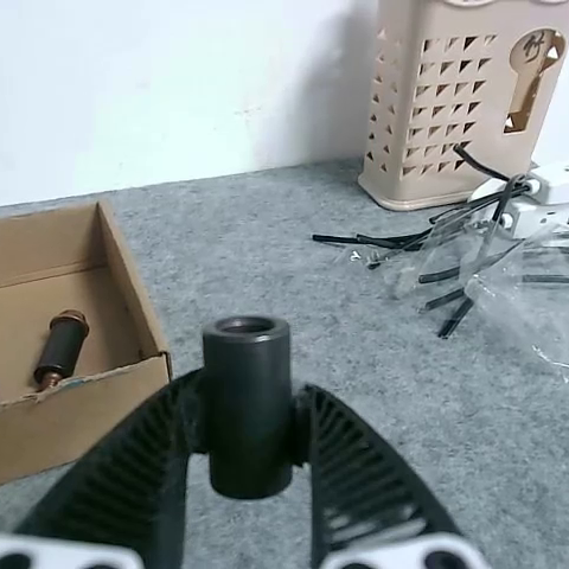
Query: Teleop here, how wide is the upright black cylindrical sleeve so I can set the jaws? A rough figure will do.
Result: 20 mm
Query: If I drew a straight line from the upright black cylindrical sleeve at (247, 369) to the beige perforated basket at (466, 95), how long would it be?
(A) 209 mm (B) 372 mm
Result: (B)
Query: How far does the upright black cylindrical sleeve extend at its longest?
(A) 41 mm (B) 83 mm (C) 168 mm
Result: (A)
